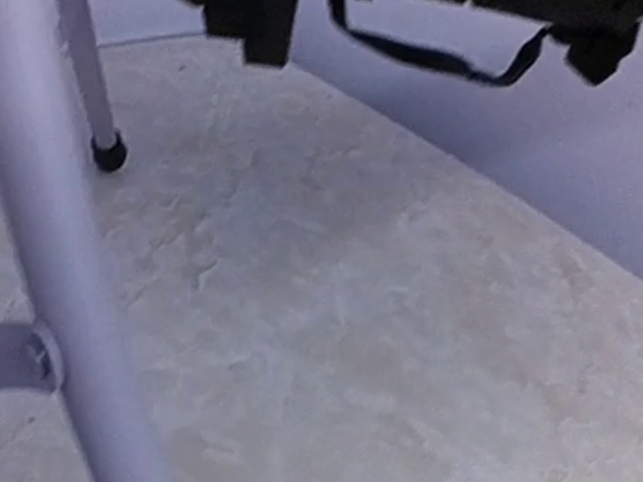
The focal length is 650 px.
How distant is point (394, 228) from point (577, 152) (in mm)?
250

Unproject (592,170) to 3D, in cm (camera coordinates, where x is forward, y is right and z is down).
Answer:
(56.9, 24.9, -6.9)

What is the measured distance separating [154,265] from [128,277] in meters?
0.017

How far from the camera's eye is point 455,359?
0.334 metres

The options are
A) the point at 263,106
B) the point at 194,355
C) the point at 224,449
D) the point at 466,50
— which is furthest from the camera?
the point at 466,50

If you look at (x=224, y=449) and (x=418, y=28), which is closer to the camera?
(x=224, y=449)

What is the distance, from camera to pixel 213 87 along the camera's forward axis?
1.710 ft

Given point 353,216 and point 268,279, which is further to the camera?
point 353,216

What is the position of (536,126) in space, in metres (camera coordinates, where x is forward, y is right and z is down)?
(0.588, 0.201, -0.111)

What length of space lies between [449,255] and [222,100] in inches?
8.66

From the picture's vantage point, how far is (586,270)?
480 millimetres

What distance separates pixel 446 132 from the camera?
64.0 cm

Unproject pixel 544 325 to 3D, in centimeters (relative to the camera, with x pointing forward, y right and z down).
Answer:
(39.1, 14.0, 5.2)

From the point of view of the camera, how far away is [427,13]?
2.018 feet

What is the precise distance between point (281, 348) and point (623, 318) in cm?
27.2

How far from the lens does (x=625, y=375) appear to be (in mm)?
376

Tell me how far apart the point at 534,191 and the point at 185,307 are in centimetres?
41.3

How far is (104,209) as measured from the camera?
0.343 meters

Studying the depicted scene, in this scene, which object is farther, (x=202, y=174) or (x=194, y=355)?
(x=202, y=174)

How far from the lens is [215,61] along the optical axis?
0.572 m

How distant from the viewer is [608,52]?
193 mm

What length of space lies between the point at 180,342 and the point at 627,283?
37.0 centimetres

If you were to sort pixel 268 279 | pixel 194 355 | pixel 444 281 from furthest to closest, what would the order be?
pixel 444 281
pixel 268 279
pixel 194 355
